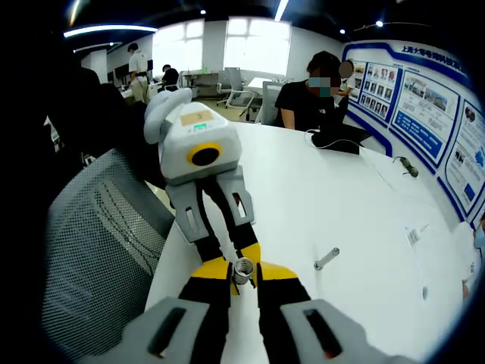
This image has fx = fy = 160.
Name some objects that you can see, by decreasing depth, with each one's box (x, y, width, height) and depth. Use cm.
1. gray mesh chair: [216, 71, 16, 34], 326.9 cm
2. gray mesh chair: [164, 71, 19, 21], 278.5 cm
3. gray mesh chair: [225, 67, 30, 48], 210.3 cm
4. white office desk: [245, 77, 27, 17], 176.6 cm
5. gray mesh chair: [260, 81, 23, 45], 102.0 cm
6. silver metal bolt: [314, 247, 26, 23], 20.9 cm

